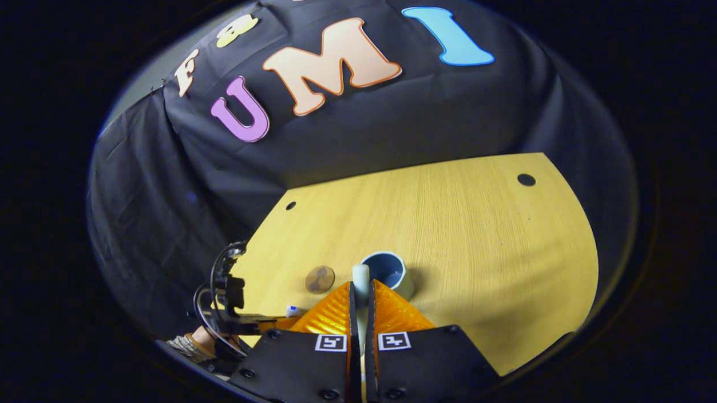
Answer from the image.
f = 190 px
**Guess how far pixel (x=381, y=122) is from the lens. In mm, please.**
Pixel (x=381, y=122) appears at a camera distance of 521 millimetres.

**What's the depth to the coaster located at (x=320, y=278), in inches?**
Seen from the camera, the coaster located at (x=320, y=278) lies at a depth of 15.6 inches.

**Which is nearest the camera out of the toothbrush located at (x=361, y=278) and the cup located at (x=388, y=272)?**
Comparing the toothbrush located at (x=361, y=278) with the cup located at (x=388, y=272), the nearer to the camera is the toothbrush.

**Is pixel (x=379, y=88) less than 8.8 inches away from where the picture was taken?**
No

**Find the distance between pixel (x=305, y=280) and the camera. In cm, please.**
In this image, the depth of pixel (x=305, y=280) is roughly 41.0 centimetres.

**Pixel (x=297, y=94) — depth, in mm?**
The distance from the camera to pixel (x=297, y=94) is 499 millimetres.

